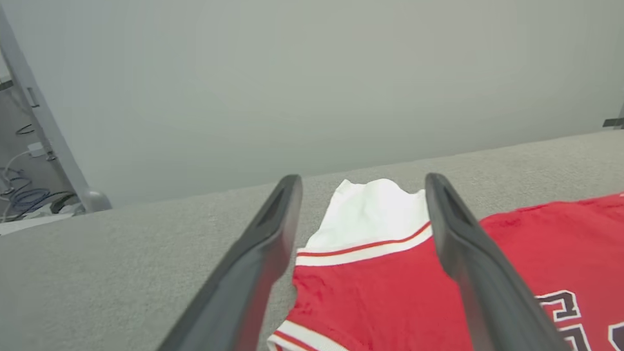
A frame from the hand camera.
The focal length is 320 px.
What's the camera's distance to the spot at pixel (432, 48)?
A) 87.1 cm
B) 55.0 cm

B

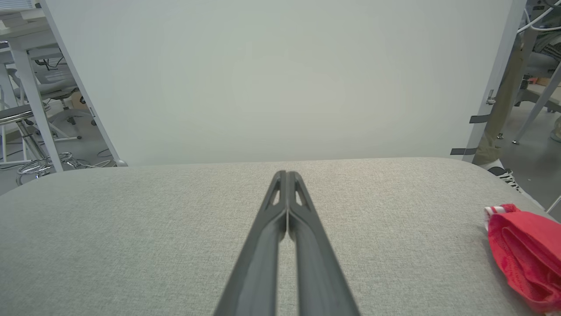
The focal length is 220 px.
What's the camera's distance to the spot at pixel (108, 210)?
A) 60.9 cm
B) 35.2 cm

B

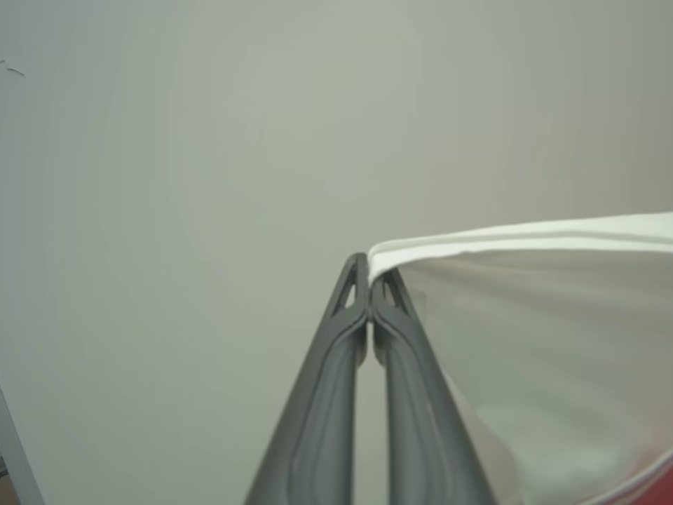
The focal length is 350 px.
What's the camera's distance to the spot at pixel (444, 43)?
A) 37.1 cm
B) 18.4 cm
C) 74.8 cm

A

